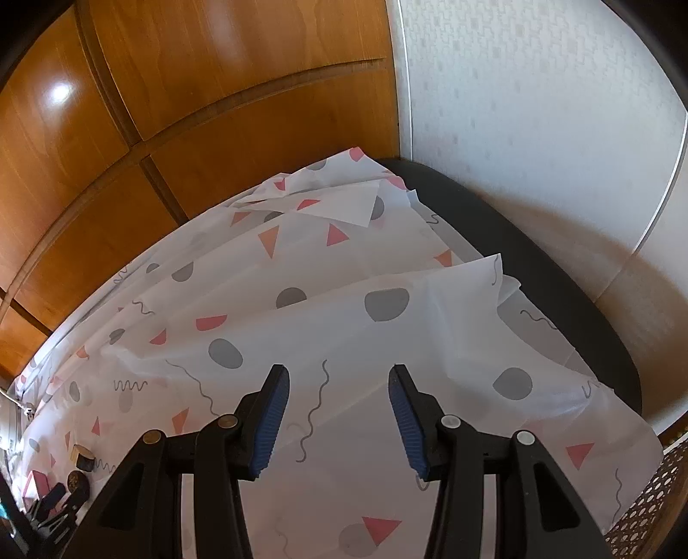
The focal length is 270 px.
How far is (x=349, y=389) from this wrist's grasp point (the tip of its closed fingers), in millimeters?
74

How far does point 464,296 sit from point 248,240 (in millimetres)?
219

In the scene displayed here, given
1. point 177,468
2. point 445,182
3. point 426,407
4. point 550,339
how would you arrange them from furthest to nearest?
1. point 445,182
2. point 550,339
3. point 426,407
4. point 177,468

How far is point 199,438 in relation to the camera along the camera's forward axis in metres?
0.07

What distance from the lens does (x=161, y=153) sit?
24.7 centimetres

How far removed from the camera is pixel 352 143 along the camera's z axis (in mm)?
380

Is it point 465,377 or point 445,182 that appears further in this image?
point 445,182

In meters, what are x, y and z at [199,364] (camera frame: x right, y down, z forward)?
(-0.126, 0.059, 0.211)

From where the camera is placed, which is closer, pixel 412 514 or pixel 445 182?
pixel 412 514

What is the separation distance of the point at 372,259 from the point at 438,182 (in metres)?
0.18

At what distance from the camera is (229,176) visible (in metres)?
0.33

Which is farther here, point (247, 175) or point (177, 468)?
point (247, 175)

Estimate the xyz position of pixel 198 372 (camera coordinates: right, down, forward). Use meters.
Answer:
(-0.130, 0.068, 0.215)

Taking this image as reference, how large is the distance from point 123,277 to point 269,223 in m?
0.26

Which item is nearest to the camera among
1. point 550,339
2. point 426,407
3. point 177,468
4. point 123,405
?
point 177,468

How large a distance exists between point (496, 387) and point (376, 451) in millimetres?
98

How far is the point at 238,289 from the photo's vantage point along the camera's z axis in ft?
0.88

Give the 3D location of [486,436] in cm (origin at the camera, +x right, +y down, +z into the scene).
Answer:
(4.9, 4.5, 6.9)

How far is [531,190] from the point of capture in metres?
0.24

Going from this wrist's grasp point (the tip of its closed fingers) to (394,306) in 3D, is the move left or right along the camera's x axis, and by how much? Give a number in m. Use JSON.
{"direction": "right", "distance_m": 0.037}

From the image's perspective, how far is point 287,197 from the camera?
306mm

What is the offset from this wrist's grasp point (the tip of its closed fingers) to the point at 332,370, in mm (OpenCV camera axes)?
(-6, 18, 69)

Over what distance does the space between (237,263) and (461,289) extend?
0.722 feet

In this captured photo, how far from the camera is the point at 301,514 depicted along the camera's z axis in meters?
0.15

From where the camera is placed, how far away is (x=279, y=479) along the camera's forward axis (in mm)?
166

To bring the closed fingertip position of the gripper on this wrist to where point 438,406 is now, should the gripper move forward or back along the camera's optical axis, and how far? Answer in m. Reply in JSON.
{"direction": "back", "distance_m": 0.044}

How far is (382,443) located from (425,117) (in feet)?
1.45
